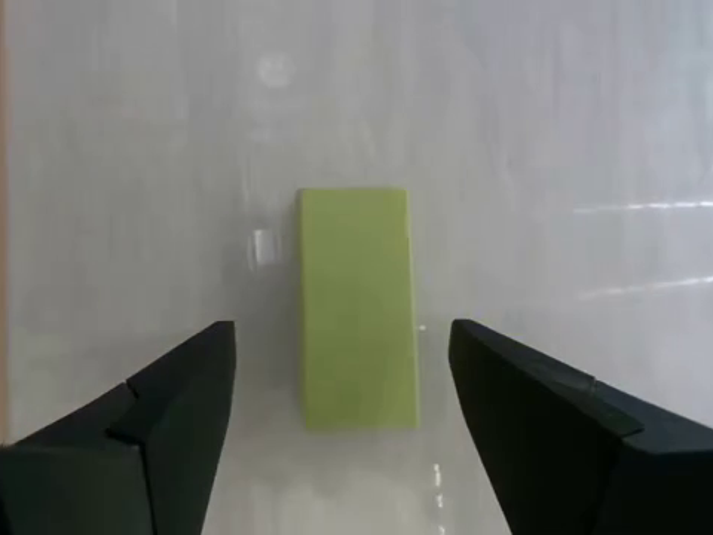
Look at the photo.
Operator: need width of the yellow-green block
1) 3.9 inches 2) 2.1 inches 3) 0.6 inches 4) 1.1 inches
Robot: 4
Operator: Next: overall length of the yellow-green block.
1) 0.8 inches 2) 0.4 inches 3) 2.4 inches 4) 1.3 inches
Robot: 3
